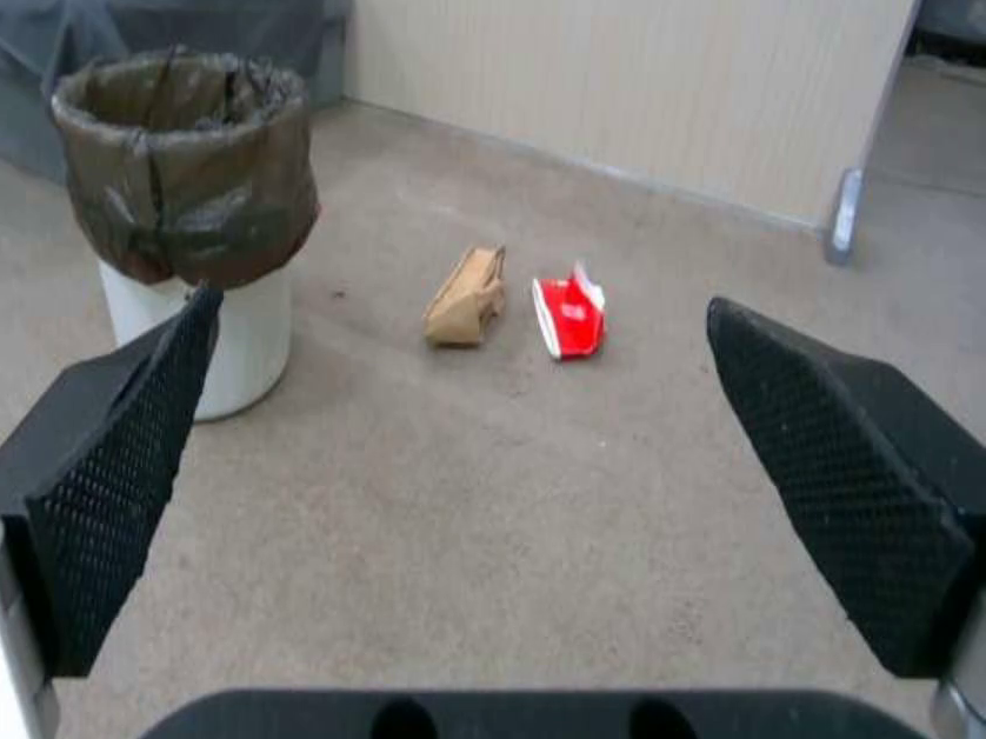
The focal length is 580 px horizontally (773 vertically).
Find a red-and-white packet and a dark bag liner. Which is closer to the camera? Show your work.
Red-and-white packet: at (568, 304), depth ~ 87.3 cm
Dark bag liner: at (192, 182), depth ~ 51.8 cm
Comparison: 51.8 < 87.3
Closer to the camera: dark bag liner
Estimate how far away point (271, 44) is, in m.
1.241
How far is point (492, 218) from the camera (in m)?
1.139
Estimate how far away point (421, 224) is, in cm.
109.1
